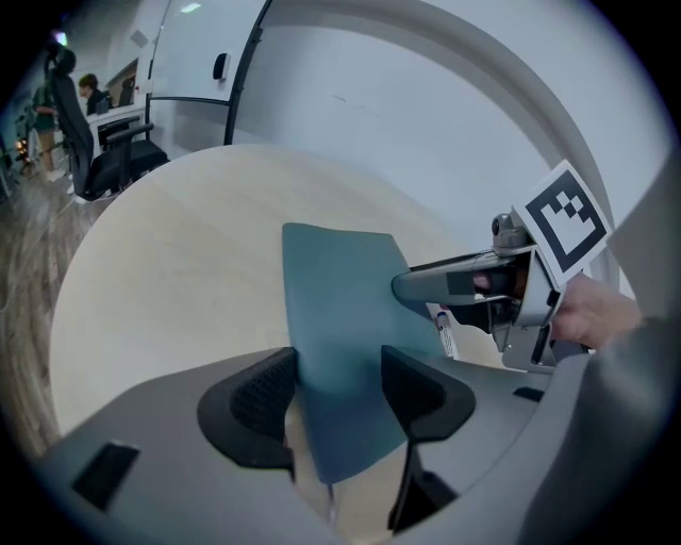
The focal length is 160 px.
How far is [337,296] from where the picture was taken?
0.125 meters

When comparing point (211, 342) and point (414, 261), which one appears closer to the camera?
point (211, 342)

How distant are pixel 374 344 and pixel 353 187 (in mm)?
388

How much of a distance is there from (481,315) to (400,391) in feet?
0.479

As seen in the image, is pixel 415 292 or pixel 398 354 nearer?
pixel 398 354

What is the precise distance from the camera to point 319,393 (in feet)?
0.286

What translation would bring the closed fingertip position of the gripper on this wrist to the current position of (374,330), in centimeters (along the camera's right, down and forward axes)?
(1.8, -0.7, 0.8)

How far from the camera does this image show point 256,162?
0.282 m

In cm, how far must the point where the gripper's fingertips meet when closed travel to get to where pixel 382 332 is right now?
2.6

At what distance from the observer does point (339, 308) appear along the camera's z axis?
4.73 inches

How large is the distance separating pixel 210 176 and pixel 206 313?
234 millimetres

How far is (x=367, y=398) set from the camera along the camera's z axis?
0.092 metres

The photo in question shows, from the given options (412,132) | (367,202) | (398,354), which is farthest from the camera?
(412,132)

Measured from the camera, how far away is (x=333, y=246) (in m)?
0.147

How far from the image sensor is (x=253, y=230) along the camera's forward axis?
163 millimetres

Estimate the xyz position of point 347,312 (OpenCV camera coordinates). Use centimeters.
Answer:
(0.5, 3.2, 12.0)

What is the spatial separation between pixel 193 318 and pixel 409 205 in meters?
0.623

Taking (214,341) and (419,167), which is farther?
(419,167)

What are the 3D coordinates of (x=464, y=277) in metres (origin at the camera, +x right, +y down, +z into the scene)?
(0.098, 0.005, 0.109)

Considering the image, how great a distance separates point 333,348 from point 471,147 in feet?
2.833

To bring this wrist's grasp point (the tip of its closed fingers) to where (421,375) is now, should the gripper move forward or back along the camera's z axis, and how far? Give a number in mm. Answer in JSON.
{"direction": "back", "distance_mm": 52}

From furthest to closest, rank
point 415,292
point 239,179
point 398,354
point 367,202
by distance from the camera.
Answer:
point 367,202 → point 239,179 → point 415,292 → point 398,354

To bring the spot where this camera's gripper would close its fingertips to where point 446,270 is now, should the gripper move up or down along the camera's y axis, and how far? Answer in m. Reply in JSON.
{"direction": "up", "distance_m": 0.053}

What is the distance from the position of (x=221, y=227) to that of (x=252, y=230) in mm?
34

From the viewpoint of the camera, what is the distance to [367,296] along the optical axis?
13.1 centimetres

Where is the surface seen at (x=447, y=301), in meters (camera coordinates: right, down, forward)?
(0.092, 0.027, 0.123)

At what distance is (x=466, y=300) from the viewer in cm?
11.0
